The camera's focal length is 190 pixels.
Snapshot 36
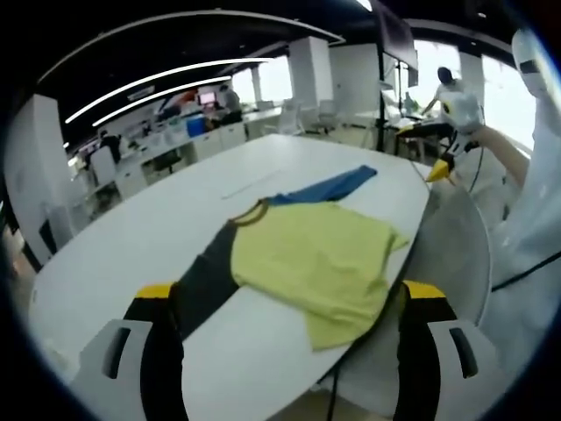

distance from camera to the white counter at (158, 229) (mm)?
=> 522 millimetres.
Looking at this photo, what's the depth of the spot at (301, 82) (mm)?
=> 3925 millimetres.
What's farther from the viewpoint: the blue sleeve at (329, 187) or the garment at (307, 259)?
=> The blue sleeve.
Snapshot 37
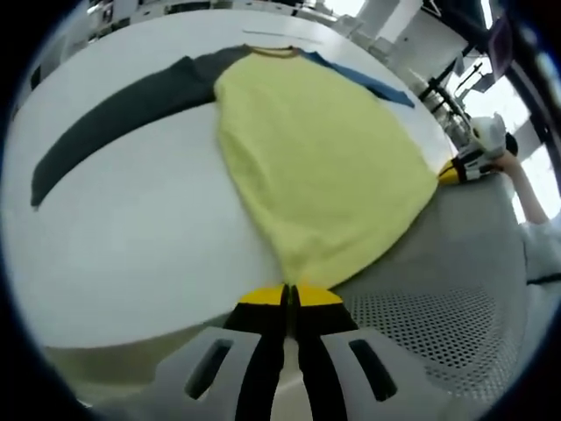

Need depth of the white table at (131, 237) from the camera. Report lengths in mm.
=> 109 millimetres.
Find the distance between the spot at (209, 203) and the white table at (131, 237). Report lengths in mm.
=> 75 millimetres.
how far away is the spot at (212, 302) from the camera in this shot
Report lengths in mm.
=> 114 millimetres.
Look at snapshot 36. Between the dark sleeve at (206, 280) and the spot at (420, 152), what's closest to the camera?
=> The dark sleeve at (206, 280).
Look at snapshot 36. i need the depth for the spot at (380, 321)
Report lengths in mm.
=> 237 millimetres.
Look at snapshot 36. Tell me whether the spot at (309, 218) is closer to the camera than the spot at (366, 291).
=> No.
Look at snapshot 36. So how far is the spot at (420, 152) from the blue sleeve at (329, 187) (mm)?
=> 1919 millimetres.
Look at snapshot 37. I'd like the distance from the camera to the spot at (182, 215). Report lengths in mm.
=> 131 millimetres.
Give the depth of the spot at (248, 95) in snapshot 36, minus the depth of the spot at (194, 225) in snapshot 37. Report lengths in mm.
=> 5504 millimetres.
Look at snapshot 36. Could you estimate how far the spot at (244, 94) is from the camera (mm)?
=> 5601 millimetres.
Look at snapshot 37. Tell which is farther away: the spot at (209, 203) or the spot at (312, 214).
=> The spot at (312, 214).
